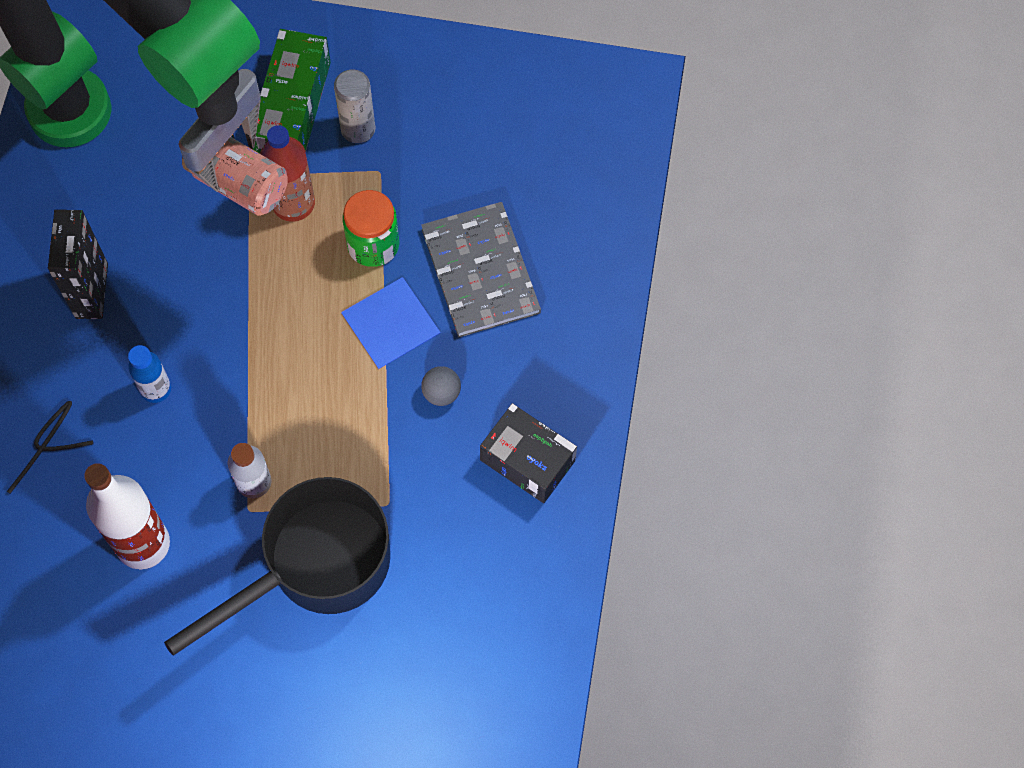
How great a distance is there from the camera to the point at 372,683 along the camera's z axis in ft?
7.67

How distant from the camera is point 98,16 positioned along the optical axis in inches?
107.02

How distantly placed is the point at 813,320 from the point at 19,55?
5.385 feet

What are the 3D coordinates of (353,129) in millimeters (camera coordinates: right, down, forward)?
(-239, -384, 2597)

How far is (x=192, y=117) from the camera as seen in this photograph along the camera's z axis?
265.4 cm

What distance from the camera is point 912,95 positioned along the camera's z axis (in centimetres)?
359.0

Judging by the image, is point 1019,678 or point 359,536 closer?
point 359,536

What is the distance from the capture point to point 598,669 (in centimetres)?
314.2

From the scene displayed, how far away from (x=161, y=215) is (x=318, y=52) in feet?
1.12

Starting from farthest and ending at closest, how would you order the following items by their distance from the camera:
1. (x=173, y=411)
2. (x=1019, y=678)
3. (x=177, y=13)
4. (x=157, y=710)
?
(x=1019, y=678) → (x=173, y=411) → (x=157, y=710) → (x=177, y=13)

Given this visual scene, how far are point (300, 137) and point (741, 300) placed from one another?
45.55 inches

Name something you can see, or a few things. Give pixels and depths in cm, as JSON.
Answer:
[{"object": "can", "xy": [354, 106], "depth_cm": 253.4}, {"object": "bottle", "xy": [125, 518], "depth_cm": 220.9}]

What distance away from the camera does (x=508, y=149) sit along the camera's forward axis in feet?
8.66

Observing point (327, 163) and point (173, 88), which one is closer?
point (173, 88)

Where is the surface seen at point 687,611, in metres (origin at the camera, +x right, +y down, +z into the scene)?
(0.324, 0.420, 3.183)

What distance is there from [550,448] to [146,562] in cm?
57.8

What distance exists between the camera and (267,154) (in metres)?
2.44

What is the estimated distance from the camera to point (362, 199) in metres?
2.48
